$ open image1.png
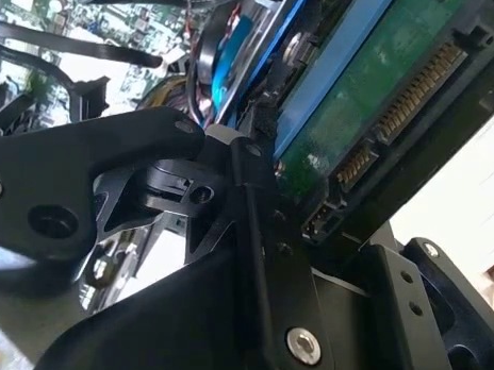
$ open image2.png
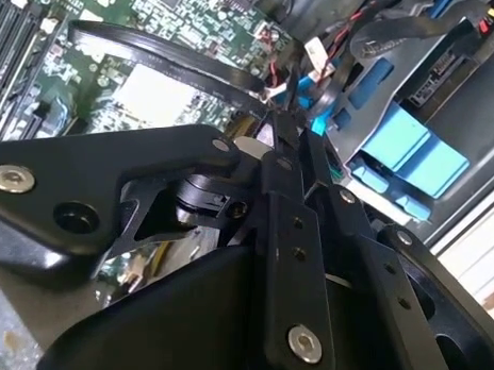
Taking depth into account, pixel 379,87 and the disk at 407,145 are 3.5 cm apart.
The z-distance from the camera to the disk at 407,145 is 19.7 cm.
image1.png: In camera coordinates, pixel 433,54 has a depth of 8.3 cm.
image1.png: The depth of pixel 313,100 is 12.2 cm.
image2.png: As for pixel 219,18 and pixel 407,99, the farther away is pixel 219,18.
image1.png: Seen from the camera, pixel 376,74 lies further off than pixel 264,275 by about 2.6 cm.
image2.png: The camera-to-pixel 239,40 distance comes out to 29.8 cm.
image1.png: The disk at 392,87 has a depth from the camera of 9.2 cm.
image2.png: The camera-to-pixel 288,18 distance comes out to 30.3 cm.
